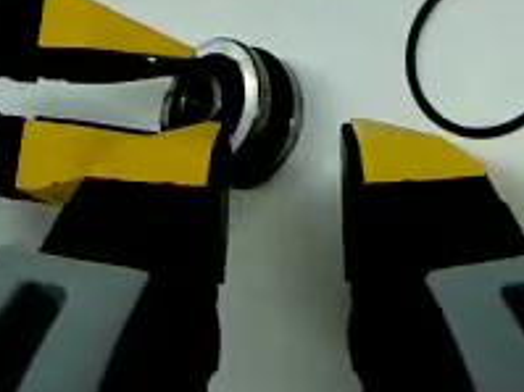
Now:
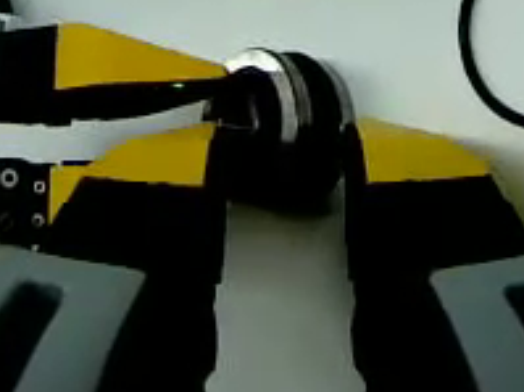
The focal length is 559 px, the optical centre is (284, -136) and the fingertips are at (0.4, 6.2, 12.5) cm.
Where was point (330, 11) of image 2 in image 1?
[294, 17]
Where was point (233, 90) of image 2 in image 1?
[199, 71]
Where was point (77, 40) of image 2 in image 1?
[63, 5]
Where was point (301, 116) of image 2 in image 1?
[262, 104]
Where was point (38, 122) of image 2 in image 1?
[4, 75]
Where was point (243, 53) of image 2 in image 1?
[214, 41]
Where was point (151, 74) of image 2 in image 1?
[128, 46]
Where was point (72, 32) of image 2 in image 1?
out of view
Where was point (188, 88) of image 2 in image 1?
[159, 63]
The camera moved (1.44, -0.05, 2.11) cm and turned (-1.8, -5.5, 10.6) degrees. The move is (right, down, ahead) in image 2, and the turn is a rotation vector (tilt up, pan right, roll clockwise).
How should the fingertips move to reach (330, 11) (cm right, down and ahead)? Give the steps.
Same point in image 1: (294, 17)
Lens distortion: small
Corrected for the turn = (294, 17) rotated by (1.8, 5.5, -10.6) degrees = (374, -10)
Shift in x = 374 - 330 = 44 px
Pixels from centre = 374 - 284 = 90 px
Depth = (focal length * move right - pixels from centre * move ahead) / shift = (559 * 1.44 - 90 * 2.11) / 44 = (804.96 - 189.9) / 44 = 615.06 / 44 = 14.0 cm
Right of the camera = (x - centre x) * depth / focal length = (330 - 284) * 14.0 / 559 = 1.2 cm
Down from the camera = (y - centre y) * depth / focal length = (11 - (-136)) * 14.0 / 559 = 3.7 cm
Offset = (right, down, depth) - fingertips = (1.2, 3.7, 14.0) - (0.4, 6.2, 12.5) = (0.8, -2.5, 1.5) cm
Between the fingers? no
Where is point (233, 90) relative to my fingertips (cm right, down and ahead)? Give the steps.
Same point in image 1: (199, 71)
Lens distortion: large, but it mostly cancels out here
Corrected for the turn = (199, 71) rotated by (1.8, 5.5, -10.6) degrees = (291, 57)
Shift in x = 291 - 233 = 58 px
Pixels from centre = 291 - 284 = 7 px
Depth = (focal length * move right - pixels from centre * move ahead) / shift = (559 * 1.44 - 7 * 2.11) / 58 = (804.96 - 14.77) / 58 = 790.19 / 58 = 13.6 cm
Right of the camera: about -1.3 cm
Down from the camera: about 5.9 cm
Offset = (right, down, depth) - fingertips = (-1.3, 5.9, 13.6) - (0.4, 6.2, 12.5) = (-1.7, -0.3, 1.1) cm
Between the fingers? maybe
